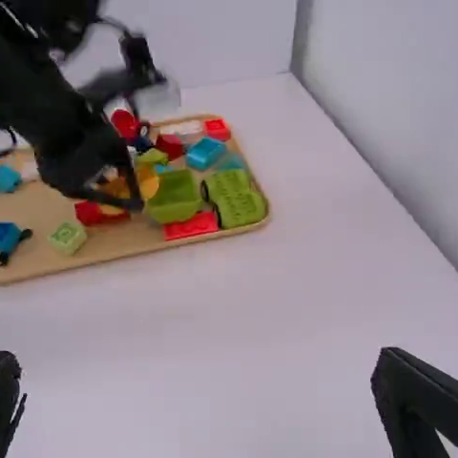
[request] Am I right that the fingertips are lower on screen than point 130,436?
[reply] no
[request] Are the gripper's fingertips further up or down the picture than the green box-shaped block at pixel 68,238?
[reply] down
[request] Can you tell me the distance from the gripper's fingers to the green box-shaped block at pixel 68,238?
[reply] 37.6 cm
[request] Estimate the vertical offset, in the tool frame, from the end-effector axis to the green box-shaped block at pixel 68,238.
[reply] down 12.4 cm
